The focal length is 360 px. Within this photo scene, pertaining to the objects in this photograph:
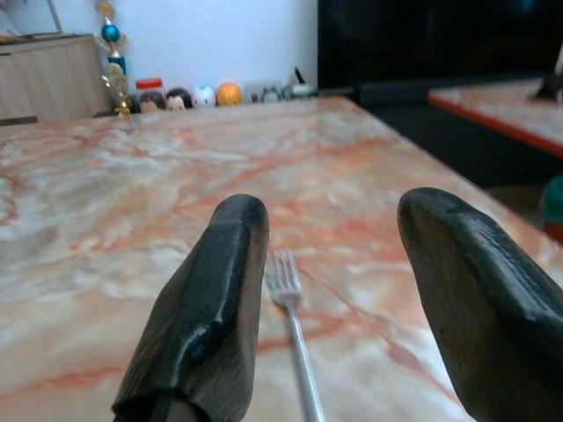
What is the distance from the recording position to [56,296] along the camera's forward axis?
30.0cm

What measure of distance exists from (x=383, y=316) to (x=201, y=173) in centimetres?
35.1

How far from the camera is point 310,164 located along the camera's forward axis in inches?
20.68

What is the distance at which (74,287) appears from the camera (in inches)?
12.20

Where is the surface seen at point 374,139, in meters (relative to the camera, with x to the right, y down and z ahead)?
(0.163, -0.124, 0.612)

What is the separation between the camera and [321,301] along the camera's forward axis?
10.85 inches

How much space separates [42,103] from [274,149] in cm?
78.0

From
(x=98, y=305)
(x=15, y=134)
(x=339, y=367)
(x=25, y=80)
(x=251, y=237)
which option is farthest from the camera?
(x=25, y=80)

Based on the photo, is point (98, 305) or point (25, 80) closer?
point (98, 305)

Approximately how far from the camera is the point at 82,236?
0.38 metres

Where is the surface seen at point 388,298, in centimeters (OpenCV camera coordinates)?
(8.4, 6.9, 27.4)

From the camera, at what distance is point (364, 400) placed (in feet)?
0.67

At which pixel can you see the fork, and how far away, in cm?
[294,331], 25.2 cm

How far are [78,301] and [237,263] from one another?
0.29 metres

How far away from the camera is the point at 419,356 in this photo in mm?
227

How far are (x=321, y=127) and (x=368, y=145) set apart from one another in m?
0.14

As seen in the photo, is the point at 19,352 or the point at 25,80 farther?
the point at 25,80

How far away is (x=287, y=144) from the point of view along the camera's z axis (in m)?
0.61
